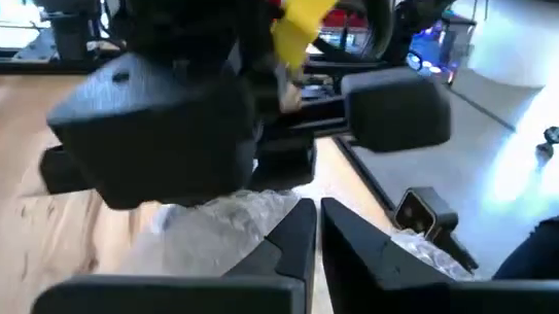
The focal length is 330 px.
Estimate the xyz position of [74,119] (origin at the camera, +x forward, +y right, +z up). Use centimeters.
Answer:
(8.7, -5.3, 1.0)

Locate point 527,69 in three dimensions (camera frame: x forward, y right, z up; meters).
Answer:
(2.599, 1.994, 0.703)

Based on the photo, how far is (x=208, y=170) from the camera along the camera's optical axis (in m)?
0.094

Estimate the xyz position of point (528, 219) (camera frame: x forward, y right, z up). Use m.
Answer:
(1.403, 1.082, -0.273)

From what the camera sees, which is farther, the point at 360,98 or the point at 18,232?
the point at 18,232

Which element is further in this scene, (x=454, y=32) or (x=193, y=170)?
(x=454, y=32)

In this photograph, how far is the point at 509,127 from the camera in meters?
2.139

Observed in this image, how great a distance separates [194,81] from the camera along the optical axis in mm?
87

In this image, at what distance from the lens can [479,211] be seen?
1.420m

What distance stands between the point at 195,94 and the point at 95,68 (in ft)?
1.890

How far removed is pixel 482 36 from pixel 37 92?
311.8 cm

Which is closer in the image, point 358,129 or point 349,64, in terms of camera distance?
point 358,129

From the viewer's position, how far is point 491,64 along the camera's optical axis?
271.8cm

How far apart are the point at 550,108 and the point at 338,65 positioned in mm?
2600

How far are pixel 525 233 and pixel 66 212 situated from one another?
63.35 inches

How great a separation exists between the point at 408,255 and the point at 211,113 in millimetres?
56

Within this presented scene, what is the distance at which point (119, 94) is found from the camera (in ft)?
0.302

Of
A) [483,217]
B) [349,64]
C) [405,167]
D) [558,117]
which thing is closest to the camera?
[349,64]

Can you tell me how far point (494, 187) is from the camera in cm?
157.3

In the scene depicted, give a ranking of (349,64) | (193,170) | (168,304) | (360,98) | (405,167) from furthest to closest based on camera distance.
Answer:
(405,167), (349,64), (360,98), (193,170), (168,304)

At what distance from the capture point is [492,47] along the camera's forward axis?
8.746 ft

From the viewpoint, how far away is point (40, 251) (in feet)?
0.917

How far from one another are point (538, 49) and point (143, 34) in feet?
10.626
